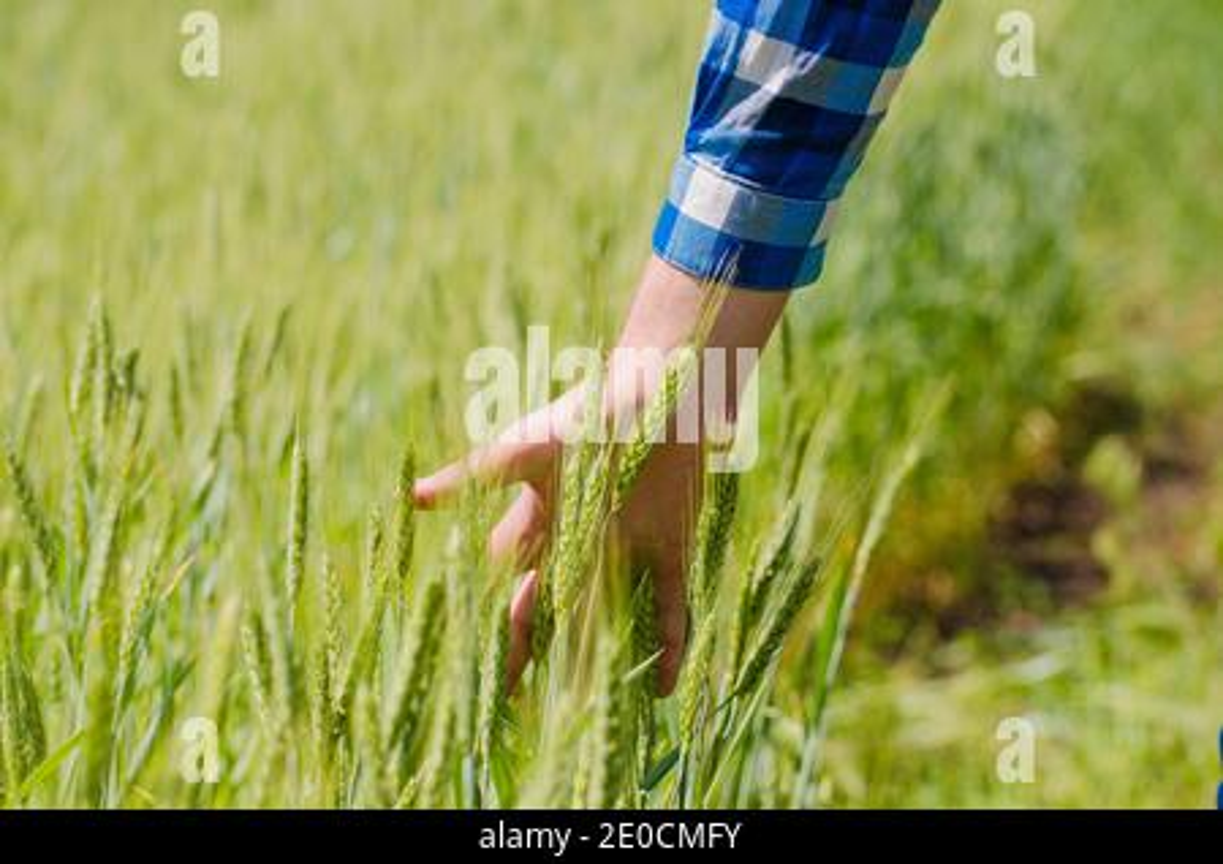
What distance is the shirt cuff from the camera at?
Approx. 135 centimetres
